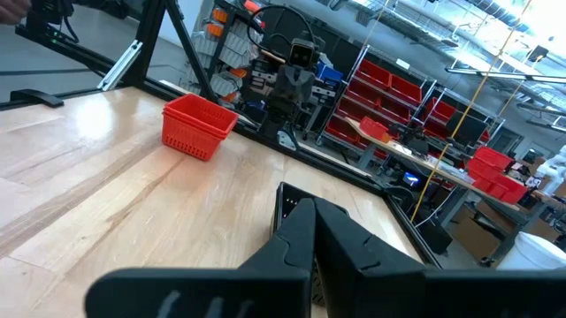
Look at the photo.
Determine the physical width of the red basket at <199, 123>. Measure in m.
0.104 m or so.
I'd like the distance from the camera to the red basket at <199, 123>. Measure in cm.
The red basket at <199, 123> sits about 47.2 cm away.
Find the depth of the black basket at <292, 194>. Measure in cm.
It's roughly 41.8 cm from the lens.
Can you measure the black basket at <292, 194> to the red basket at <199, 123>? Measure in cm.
It's about 19.5 cm.
